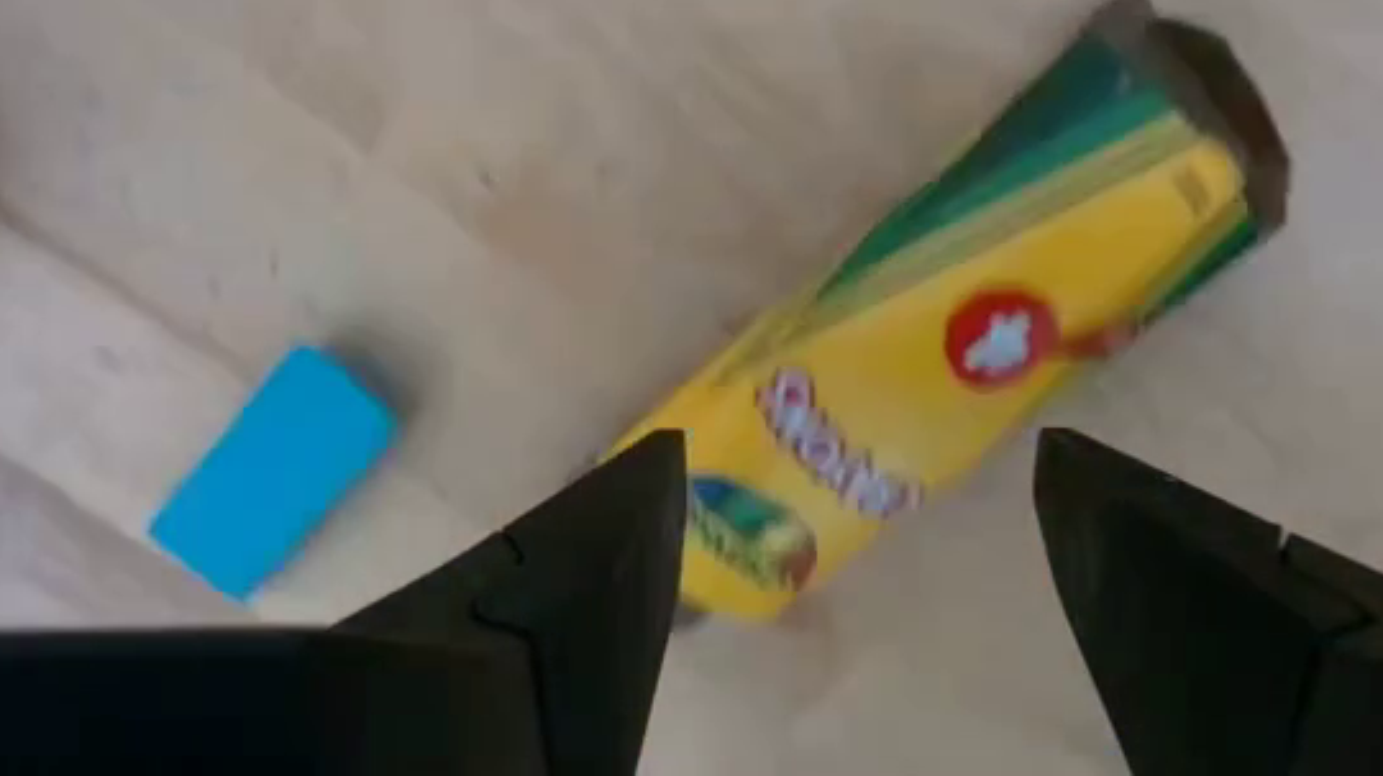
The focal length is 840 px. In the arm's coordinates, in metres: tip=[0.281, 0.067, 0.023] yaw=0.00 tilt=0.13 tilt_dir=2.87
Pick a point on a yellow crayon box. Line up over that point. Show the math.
Yellow crayon box: pixel (984, 354)
Spot straight below the gripper: (864, 433)
Error right in the picture ~ 0.016 m
Error up in the picture ~ 0.012 m
Picture right, in the arm's axes = (cos(yaw), sin(yaw)) = (cos(0.00), sin(0.00)) = (1.000, 0.000)
Picture up, in the arm's axes = (-sin(yaw), cos(yaw)) = (0.000, 1.000)
Move = error right * picture right + error up * picture up = 0.016 * (1.000, 0.000) + 0.012 * (0.000, 1.000) = (0.016, 0.012) m
Goal = tip + move = (0.281, 0.067) + (0.016, 0.012) = (0.297, 0.079) m
Length of the move = sqrt(0.016**2 + 0.012**2) = 0.02000 m
Lined up before the move (within 0.02 m)? 0.02000 >= 0.02, so no
